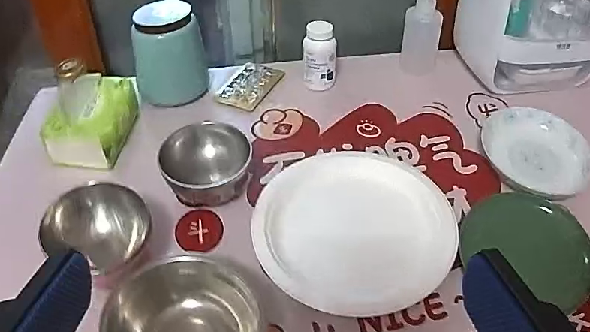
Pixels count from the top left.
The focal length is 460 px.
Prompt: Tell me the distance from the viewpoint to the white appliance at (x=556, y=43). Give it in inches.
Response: Around 24 in

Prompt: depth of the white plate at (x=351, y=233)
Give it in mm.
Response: Around 502 mm

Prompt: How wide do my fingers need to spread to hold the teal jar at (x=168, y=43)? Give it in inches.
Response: Around 4 in

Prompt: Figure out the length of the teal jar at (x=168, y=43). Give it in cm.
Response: Around 16 cm

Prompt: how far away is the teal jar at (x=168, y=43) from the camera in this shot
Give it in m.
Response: Around 0.63 m

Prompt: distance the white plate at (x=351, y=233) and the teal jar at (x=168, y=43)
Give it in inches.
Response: Around 14 in

